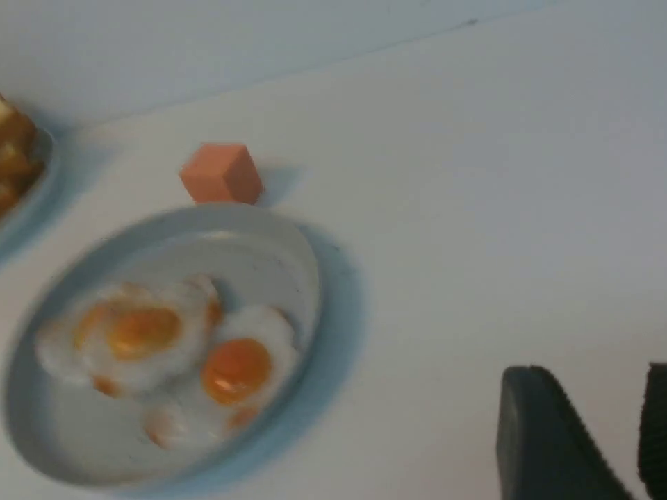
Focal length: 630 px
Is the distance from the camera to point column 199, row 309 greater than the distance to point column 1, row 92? No
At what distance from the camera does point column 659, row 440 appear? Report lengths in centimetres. 10.0 centimeters
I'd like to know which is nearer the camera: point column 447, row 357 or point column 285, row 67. Point column 447, row 357
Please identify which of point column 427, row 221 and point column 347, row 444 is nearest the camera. Point column 347, row 444
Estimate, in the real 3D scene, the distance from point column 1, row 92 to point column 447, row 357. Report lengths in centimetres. 46.1 centimeters
